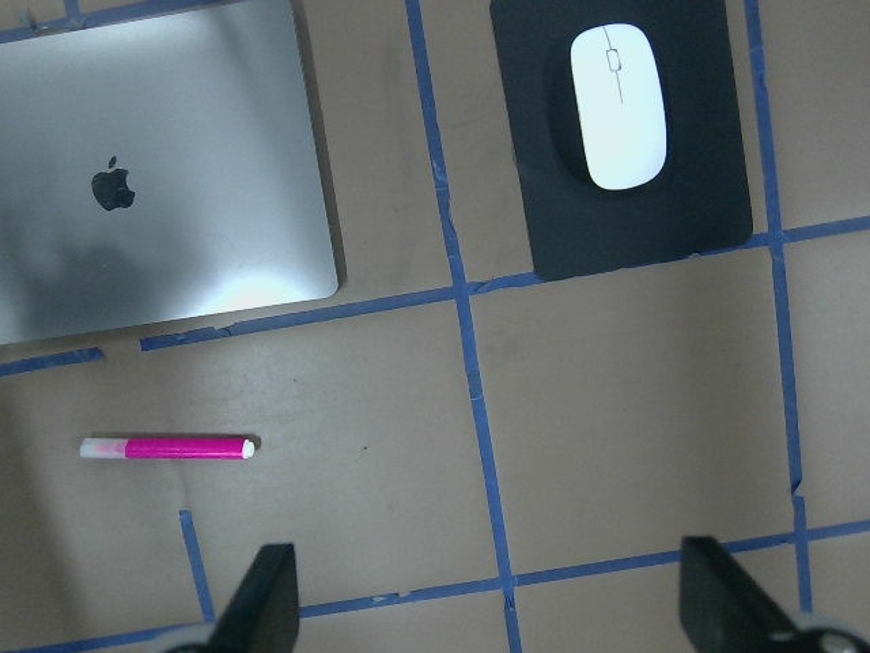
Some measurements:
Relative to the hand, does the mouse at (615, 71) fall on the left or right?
Right!
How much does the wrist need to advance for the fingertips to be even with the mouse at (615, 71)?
11.5 inches or so.
